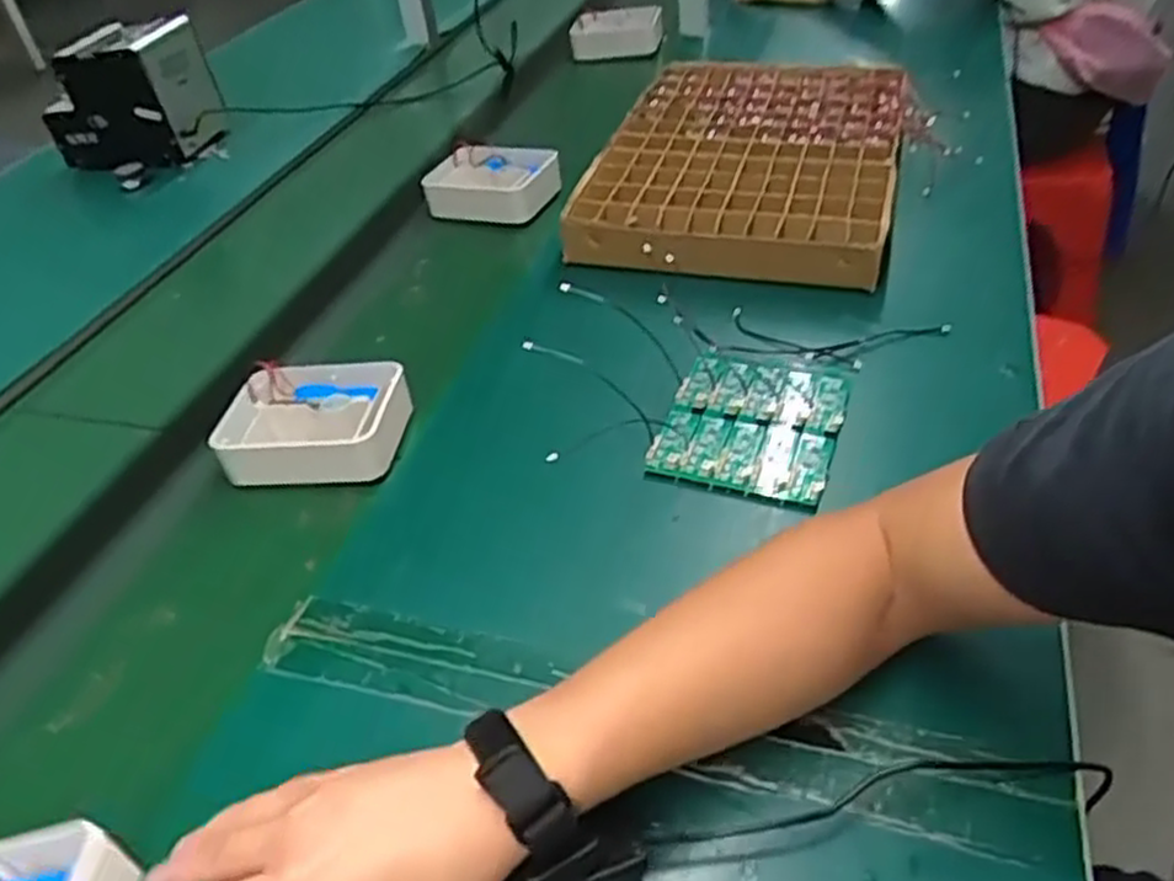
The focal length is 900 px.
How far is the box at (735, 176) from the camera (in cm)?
93.3
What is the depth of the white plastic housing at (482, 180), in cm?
98.8
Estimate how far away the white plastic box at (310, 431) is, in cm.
69.5
